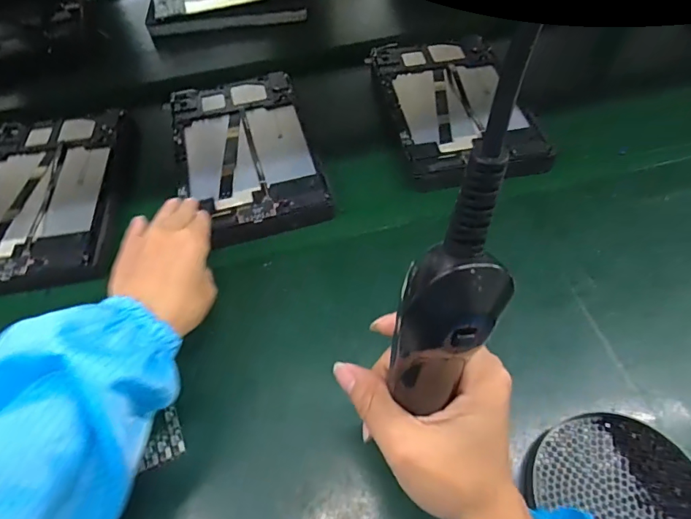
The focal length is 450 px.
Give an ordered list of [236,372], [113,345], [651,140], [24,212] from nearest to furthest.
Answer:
[113,345], [236,372], [24,212], [651,140]

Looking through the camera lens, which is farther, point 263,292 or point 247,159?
point 247,159

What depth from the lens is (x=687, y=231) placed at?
430 millimetres

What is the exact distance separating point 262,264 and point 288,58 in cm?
38.4

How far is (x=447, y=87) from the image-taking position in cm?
54.0

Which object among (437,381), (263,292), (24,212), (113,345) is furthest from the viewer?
(24,212)

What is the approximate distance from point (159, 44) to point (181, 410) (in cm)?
58.0

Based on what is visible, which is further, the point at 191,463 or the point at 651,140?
the point at 651,140

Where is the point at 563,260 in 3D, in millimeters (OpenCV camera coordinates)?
(204, 1, 421)

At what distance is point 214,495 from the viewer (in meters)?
0.330

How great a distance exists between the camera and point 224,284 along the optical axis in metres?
0.412

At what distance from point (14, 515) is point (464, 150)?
0.455 meters

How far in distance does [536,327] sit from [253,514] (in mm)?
270

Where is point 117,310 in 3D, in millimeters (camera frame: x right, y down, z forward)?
(-151, 34, 298)

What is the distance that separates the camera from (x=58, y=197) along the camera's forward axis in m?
0.471

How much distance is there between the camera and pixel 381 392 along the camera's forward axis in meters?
0.228

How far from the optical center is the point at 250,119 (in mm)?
529

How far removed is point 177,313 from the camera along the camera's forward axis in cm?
32.3

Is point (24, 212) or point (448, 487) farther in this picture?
point (24, 212)

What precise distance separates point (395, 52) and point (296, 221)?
0.294 metres

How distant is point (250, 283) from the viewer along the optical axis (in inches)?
16.39

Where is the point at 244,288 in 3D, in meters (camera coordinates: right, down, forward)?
(-0.093, 0.027, 0.413)

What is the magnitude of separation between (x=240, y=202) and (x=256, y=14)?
402 millimetres
